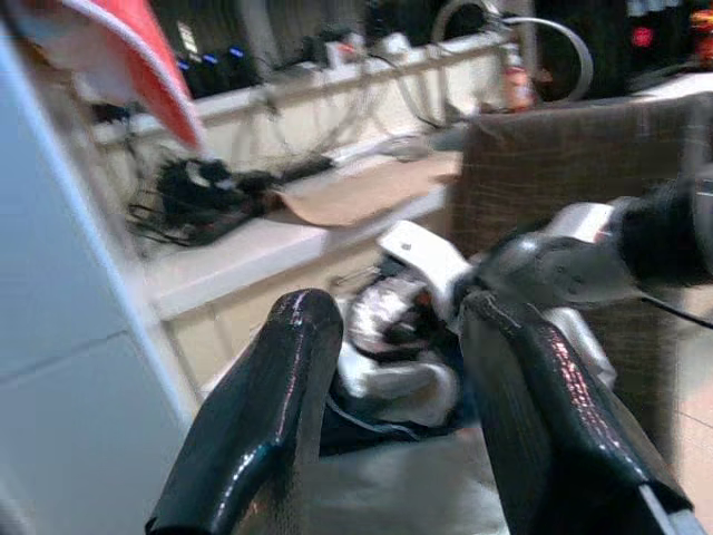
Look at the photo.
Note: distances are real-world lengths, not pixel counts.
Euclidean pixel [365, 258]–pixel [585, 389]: 669 mm
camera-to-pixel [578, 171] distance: 558 mm
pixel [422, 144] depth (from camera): 1075 mm
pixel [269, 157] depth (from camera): 1069 mm
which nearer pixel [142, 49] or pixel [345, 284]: Pixel [142, 49]
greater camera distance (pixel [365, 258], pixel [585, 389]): Pixel [365, 258]
